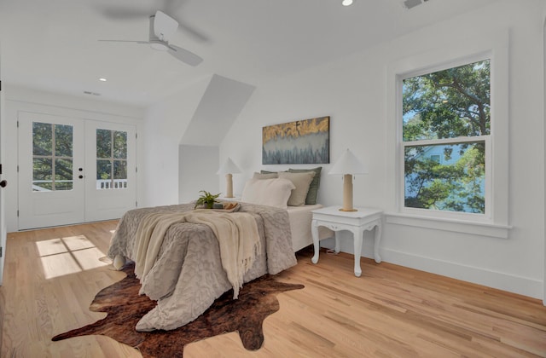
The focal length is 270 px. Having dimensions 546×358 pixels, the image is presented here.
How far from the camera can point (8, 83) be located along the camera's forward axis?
4160mm

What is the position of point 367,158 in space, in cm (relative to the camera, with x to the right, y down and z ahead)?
(106, -23, 299)

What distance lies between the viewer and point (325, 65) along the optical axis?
336 centimetres

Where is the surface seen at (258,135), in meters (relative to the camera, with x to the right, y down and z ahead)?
(-0.24, -0.69, 4.21)

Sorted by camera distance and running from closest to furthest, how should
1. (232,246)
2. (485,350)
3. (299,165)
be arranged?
(485,350) → (232,246) → (299,165)

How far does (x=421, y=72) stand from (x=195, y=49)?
2415 millimetres

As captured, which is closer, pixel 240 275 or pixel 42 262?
pixel 240 275

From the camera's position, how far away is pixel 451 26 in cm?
243

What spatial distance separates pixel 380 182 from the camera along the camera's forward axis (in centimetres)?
290

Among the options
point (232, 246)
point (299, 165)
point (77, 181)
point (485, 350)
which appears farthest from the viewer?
point (77, 181)

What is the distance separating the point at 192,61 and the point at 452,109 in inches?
101

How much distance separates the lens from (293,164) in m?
3.71

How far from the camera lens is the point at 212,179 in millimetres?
4961

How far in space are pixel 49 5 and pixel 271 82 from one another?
2557 mm

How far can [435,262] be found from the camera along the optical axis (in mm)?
2531

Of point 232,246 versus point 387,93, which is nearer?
point 232,246

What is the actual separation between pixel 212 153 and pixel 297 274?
10.1 ft

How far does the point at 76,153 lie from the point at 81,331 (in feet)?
14.0

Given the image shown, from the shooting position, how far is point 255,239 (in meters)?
2.33

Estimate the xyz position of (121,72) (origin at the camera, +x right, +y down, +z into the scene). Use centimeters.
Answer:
(-206, -145, 362)

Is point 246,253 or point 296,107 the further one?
point 296,107

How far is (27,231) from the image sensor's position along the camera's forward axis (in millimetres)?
4332

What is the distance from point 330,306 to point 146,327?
1.24 metres
